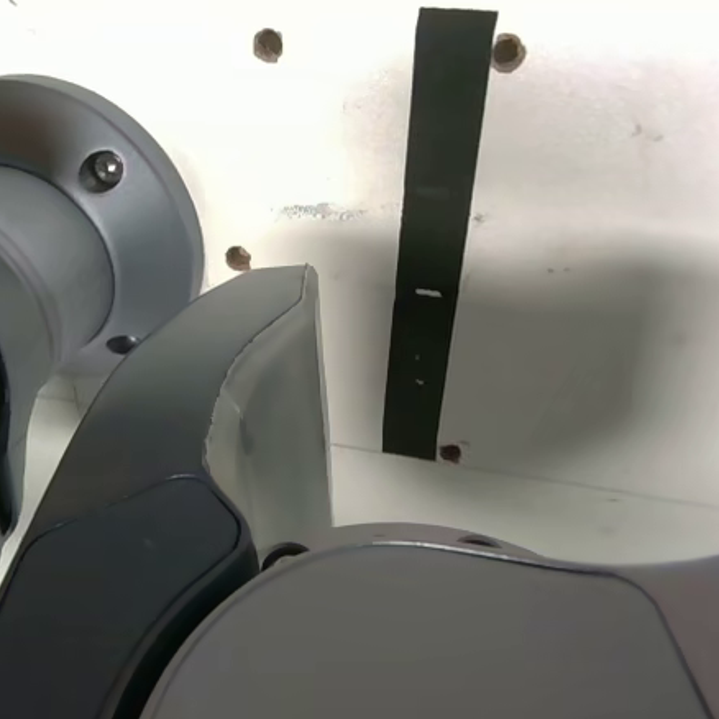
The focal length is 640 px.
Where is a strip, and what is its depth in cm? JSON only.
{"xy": [437, 217], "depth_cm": 19.1}
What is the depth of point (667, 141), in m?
0.168
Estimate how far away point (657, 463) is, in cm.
21.8
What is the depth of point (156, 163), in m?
0.194
